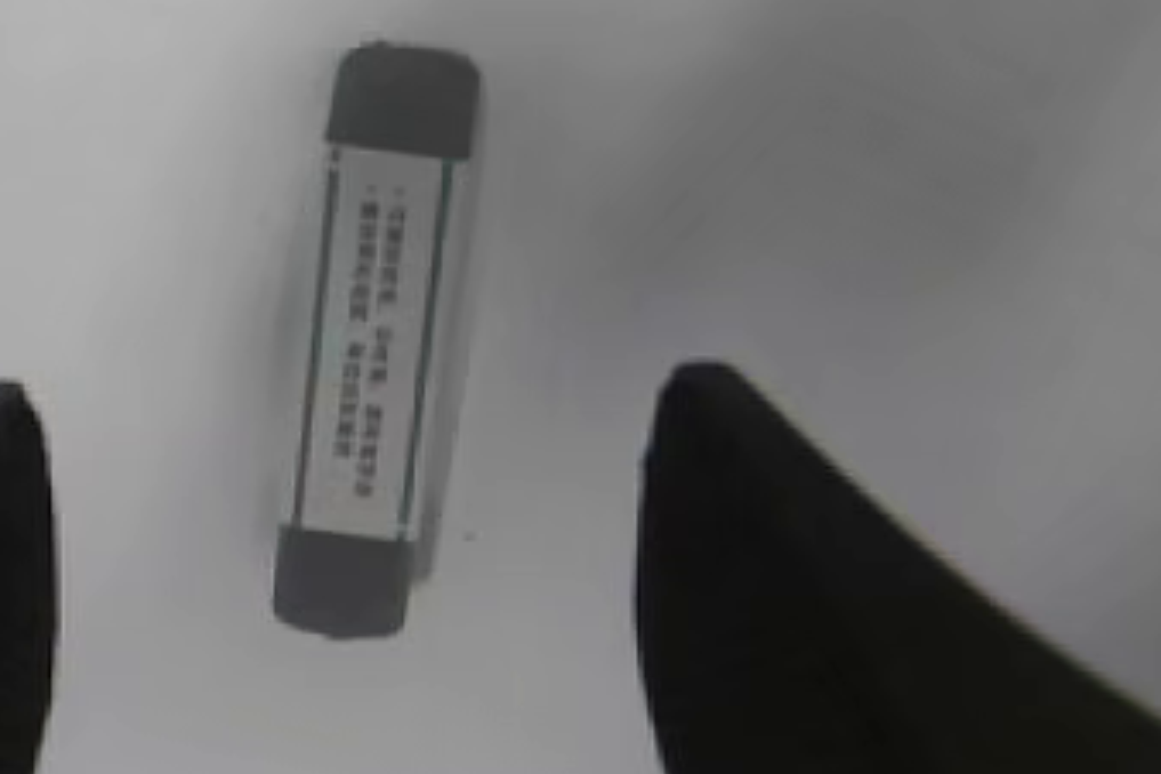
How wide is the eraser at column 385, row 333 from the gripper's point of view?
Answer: about 15 mm
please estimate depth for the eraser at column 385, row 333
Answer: about 181 mm
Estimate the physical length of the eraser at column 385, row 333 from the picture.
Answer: about 68 mm
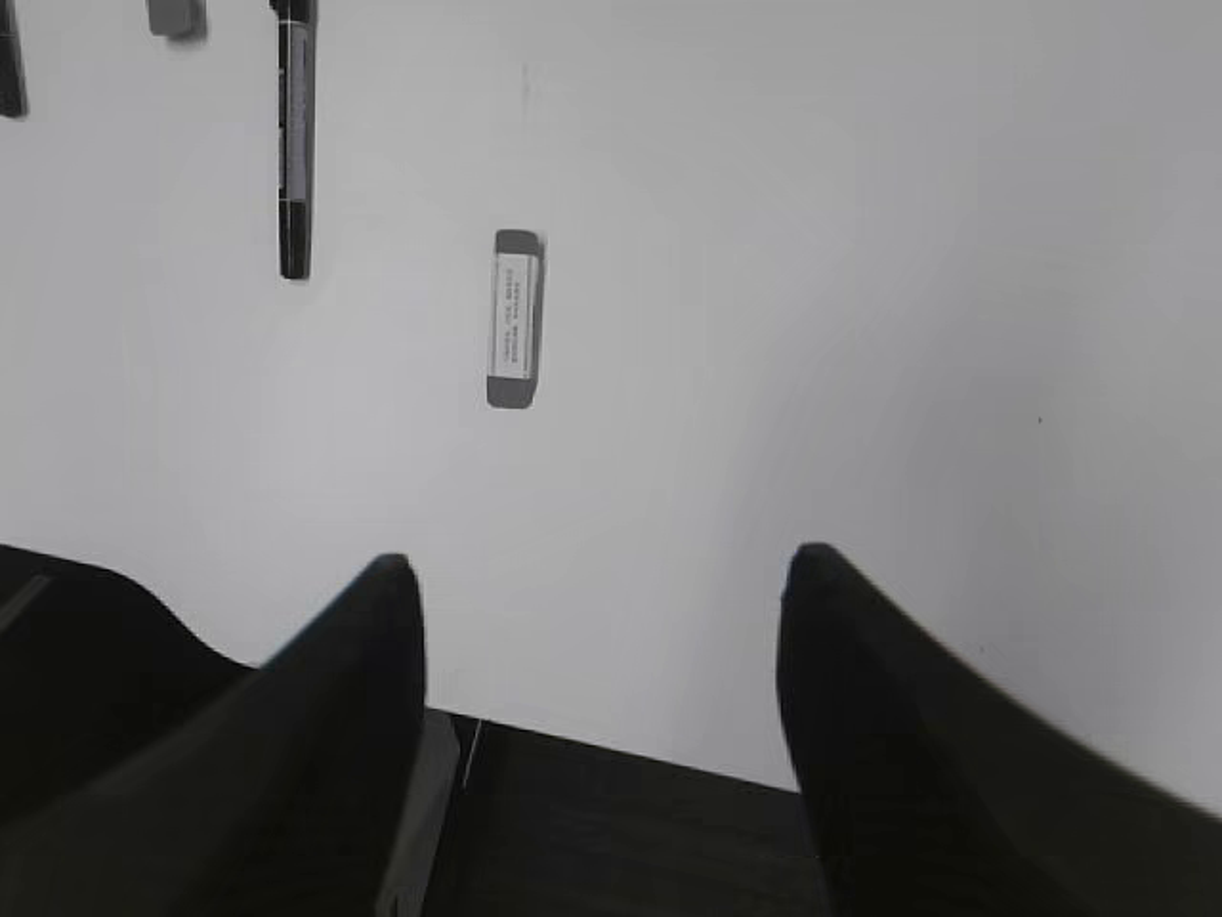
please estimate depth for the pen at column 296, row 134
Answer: about 339 mm
